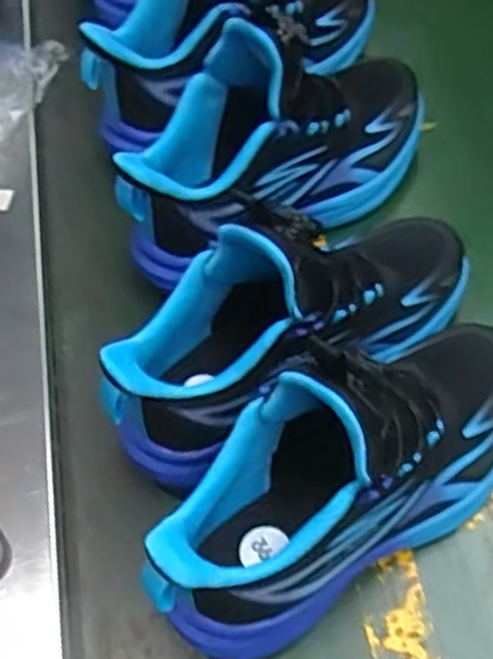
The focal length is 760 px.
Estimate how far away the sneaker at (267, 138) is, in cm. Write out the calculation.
Opposite edges: (115, 188), (417, 79)
Physical size across the view ~ 20.2 cm
Size in pixels = sqrt((417 - 115)**2 + (188 - 79)**2) = 321 px
Distance = focal length * physical size / size in pixels = 760 * 20.2 / 321 = 47.8 cm
